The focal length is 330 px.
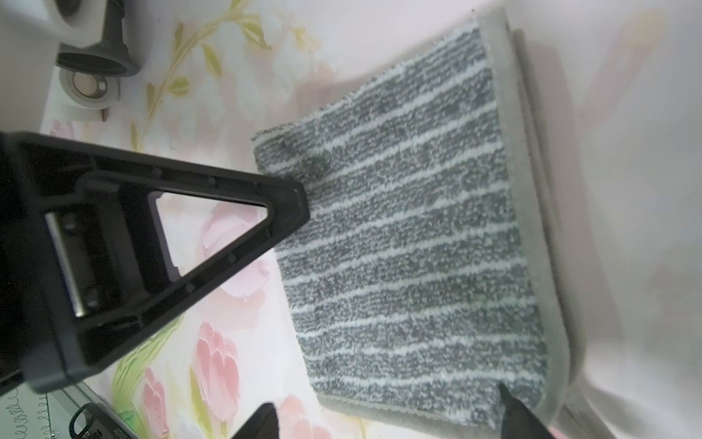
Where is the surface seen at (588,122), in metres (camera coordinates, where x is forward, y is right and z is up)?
(0.105, 0.081, 0.031)

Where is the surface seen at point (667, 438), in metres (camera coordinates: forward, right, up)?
(0.096, 0.106, -0.068)

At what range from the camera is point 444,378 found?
0.444 ft

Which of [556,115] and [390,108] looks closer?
[556,115]

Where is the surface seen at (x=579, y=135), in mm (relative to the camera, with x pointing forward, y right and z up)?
(106, 79, 27)

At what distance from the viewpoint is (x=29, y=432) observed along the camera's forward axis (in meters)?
0.577

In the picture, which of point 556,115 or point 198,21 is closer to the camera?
point 556,115

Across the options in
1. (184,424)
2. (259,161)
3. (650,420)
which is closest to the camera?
(650,420)

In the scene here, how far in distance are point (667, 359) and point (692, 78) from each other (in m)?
0.082

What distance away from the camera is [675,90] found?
0.091 m

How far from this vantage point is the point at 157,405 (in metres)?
0.330

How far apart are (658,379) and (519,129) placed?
0.091 meters

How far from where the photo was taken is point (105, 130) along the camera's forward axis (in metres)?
0.342

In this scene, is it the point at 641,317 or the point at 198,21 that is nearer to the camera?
the point at 641,317

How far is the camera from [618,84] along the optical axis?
99 mm

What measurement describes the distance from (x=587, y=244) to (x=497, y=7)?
86 millimetres

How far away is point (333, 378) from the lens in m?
0.176

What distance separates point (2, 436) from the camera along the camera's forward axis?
55.9cm

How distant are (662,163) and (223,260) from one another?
0.150m

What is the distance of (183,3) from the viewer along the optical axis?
24.7 centimetres

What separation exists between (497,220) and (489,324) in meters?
0.038

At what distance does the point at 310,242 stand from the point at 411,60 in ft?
0.301

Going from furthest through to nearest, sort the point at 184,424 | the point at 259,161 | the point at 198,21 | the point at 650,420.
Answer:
the point at 184,424 → the point at 198,21 → the point at 259,161 → the point at 650,420
